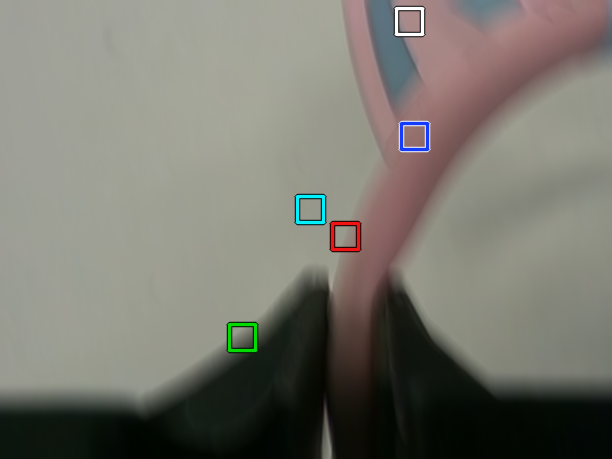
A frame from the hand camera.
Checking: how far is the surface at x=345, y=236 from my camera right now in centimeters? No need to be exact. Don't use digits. Twenty-eight centimetres.
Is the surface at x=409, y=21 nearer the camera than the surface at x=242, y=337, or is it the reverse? The surface at x=409, y=21.
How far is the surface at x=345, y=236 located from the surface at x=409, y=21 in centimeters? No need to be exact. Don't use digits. Fifteen centimetres.
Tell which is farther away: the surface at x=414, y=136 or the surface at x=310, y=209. The surface at x=310, y=209.
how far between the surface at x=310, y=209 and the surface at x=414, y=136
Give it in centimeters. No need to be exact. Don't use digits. Seventeen centimetres.
